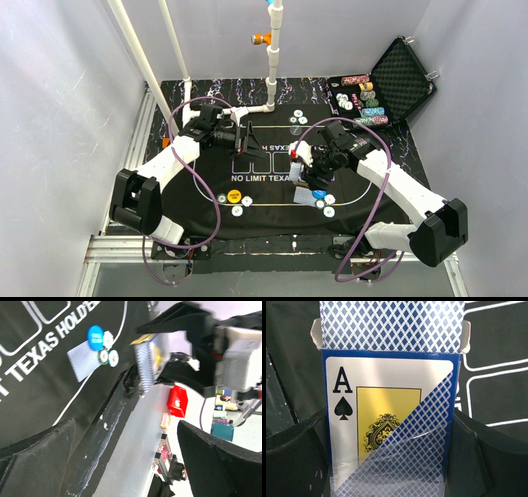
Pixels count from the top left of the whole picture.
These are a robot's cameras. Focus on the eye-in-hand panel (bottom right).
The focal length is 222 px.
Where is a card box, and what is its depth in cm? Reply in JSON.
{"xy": [360, 400], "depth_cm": 10.8}
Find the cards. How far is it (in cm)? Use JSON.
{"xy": [392, 313], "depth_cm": 9.8}
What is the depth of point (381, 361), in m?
0.102
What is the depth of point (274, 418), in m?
0.293
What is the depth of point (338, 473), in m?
0.119
